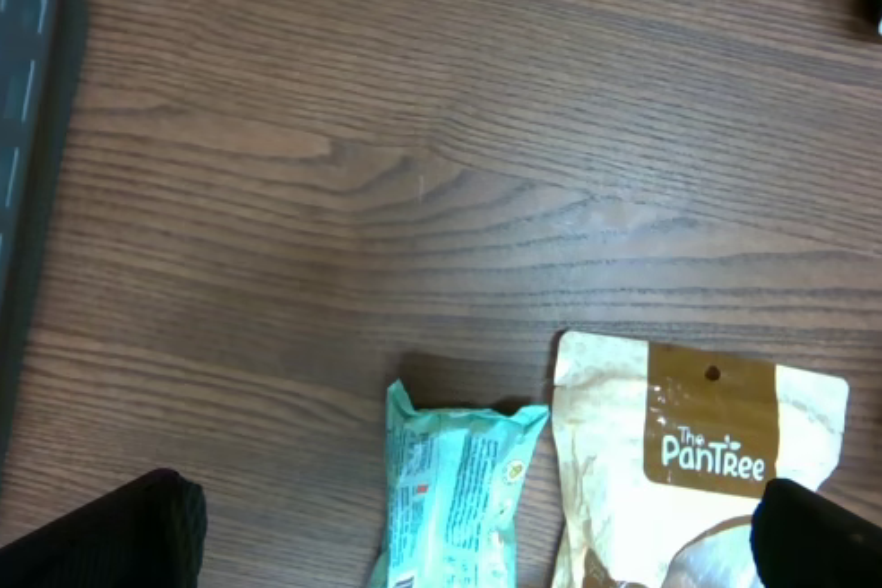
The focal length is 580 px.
### Which edge of the image, right or left, is the gripper closer to than the tan PanTree pouch is?
left

### Is the tan PanTree pouch the wrong answer to 'which is more to the left in this image, the tan PanTree pouch or the teal packet at pixel <458, 450>?'
yes

